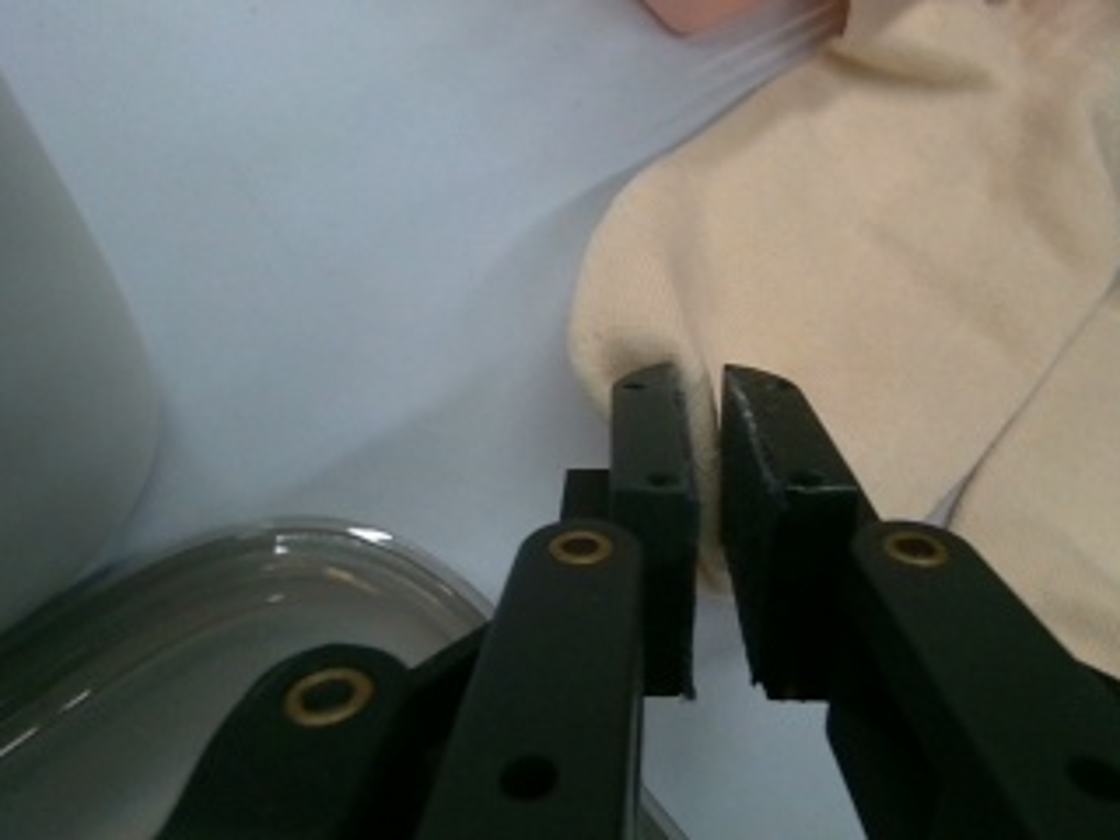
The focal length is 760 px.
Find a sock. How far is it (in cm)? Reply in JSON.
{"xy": [866, 246], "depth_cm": 14.8}
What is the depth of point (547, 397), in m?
0.13
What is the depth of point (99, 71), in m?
0.13
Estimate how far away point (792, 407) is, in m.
0.09
